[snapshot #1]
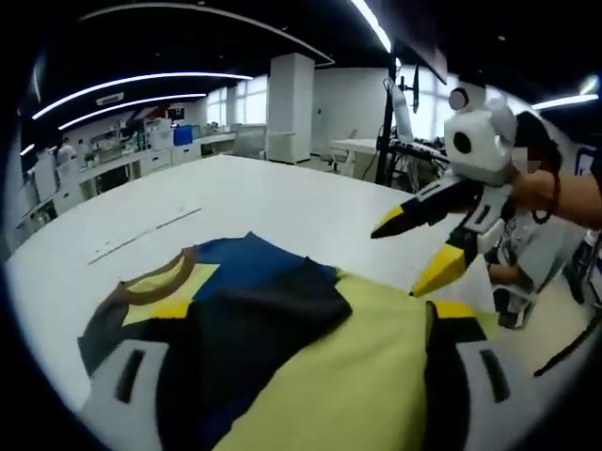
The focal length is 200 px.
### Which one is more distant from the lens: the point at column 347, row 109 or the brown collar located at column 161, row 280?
The point at column 347, row 109.

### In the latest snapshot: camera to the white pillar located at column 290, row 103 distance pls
142.8 inches.

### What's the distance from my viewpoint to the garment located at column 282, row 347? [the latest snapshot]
5.8 inches.

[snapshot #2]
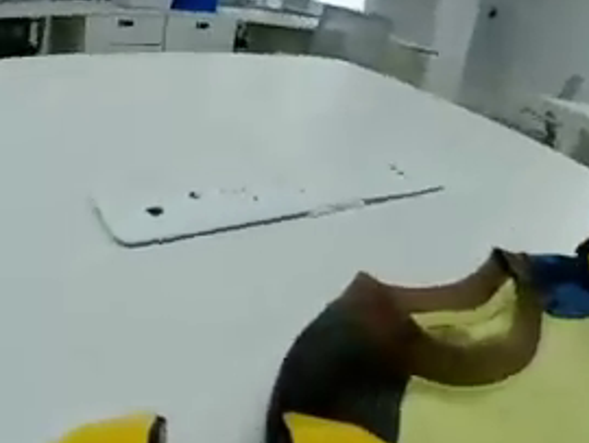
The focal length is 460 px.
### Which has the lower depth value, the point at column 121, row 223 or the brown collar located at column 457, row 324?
The brown collar located at column 457, row 324.

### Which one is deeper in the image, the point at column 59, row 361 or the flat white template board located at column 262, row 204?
The flat white template board located at column 262, row 204.

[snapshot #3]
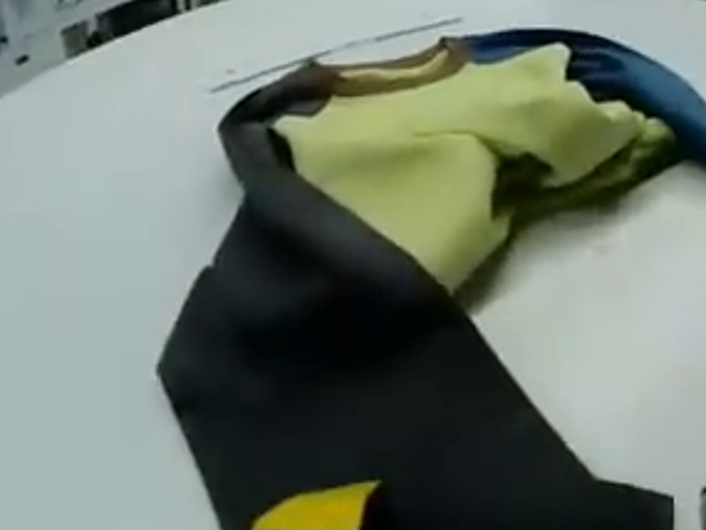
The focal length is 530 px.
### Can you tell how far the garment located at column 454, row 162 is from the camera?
8.4 inches.

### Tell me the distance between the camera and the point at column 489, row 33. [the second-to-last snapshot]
168.0 inches.

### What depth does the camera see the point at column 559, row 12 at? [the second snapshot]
143.3 inches.

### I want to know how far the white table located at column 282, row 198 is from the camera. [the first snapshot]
18.2 inches.

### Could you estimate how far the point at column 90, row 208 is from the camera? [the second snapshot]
10.3 inches.

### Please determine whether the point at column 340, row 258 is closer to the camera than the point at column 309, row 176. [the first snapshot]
Yes.

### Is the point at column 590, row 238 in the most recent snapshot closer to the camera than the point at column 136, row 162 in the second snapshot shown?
Yes.

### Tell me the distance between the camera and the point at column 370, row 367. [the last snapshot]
6.7 inches.

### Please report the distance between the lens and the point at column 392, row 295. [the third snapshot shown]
6.9 inches.

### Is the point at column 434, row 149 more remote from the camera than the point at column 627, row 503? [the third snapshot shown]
Yes.

